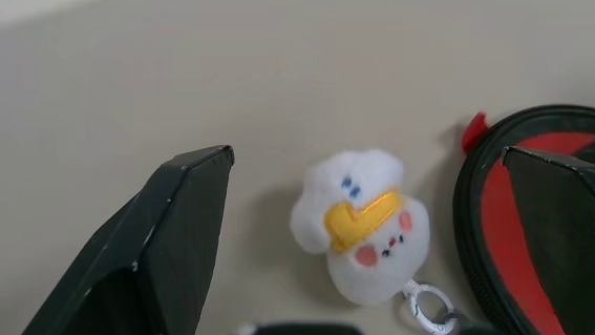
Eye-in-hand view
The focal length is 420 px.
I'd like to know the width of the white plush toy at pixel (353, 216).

5.1 centimeters

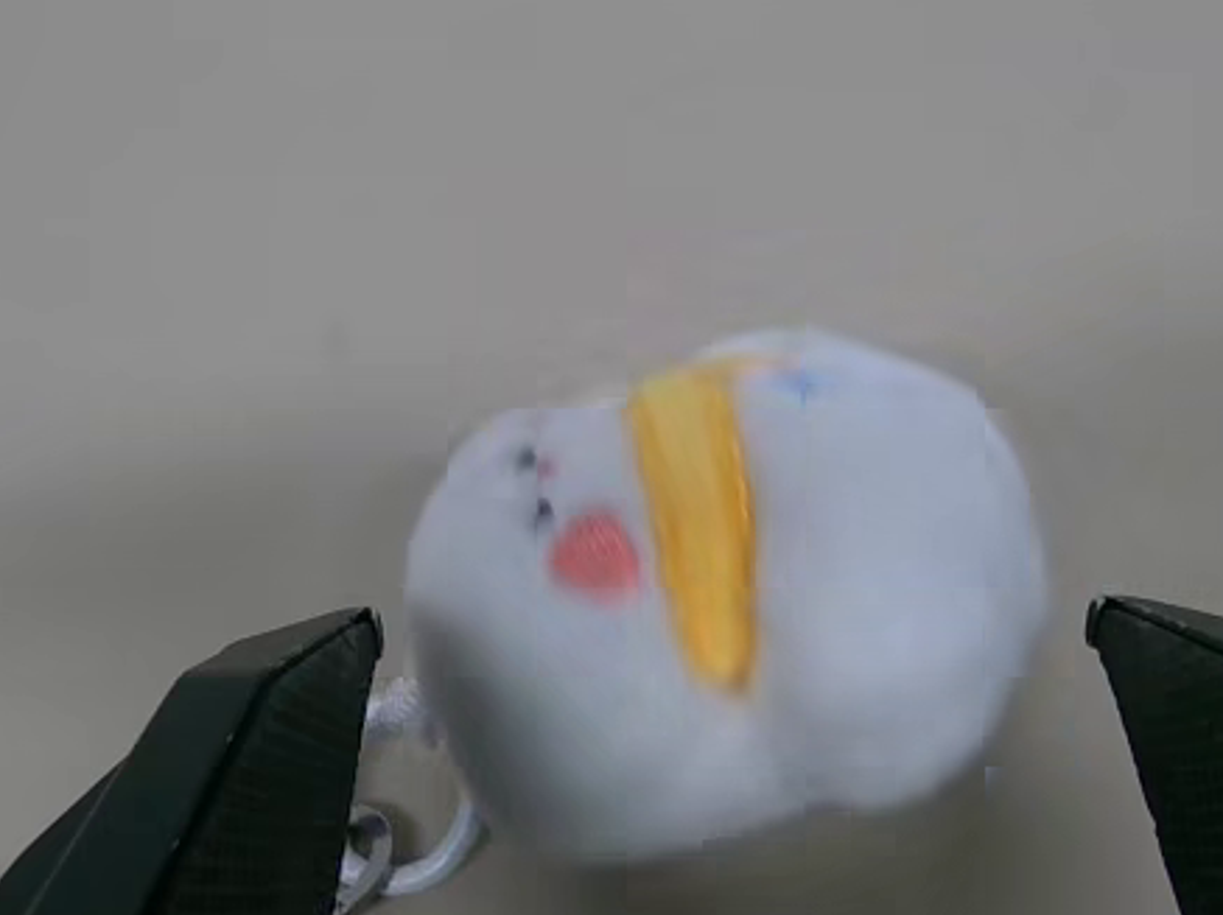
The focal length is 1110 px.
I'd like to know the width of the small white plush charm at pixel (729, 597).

4.8 centimeters

